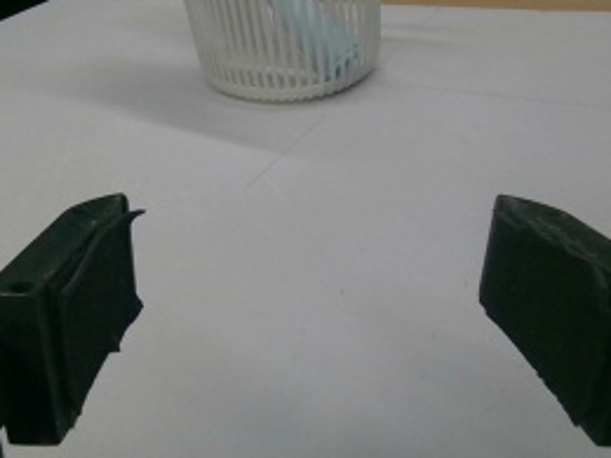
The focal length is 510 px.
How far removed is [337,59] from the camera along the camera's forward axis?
31.0cm

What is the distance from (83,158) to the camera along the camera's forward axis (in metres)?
0.295

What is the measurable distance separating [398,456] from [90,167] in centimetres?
22.8

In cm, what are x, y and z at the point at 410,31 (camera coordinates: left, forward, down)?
(-7.9, 39.2, -15.1)

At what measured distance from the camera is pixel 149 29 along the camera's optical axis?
1.582 ft

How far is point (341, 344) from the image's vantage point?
0.176 metres

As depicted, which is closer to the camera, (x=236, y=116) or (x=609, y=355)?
(x=609, y=355)

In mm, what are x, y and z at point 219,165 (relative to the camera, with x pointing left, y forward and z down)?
(47, 272, -34)

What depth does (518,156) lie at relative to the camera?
0.251m

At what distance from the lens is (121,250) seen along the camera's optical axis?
0.090 metres

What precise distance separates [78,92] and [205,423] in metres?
0.309

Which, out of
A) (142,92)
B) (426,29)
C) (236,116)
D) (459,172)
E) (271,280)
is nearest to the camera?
(271,280)

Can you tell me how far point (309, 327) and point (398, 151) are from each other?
0.392 feet

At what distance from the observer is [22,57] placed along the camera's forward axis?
1.511 ft

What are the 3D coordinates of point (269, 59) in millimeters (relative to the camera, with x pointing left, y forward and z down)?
(22, 298, -100)

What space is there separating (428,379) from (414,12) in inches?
13.88

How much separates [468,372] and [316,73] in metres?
0.206

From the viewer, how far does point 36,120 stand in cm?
34.5

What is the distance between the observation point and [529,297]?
0.294 ft

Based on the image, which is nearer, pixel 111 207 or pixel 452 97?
pixel 111 207

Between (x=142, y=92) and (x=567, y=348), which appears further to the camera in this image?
(x=142, y=92)

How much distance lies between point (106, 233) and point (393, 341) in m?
0.117

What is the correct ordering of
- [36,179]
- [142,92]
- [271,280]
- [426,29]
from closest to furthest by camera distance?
1. [271,280]
2. [36,179]
3. [142,92]
4. [426,29]
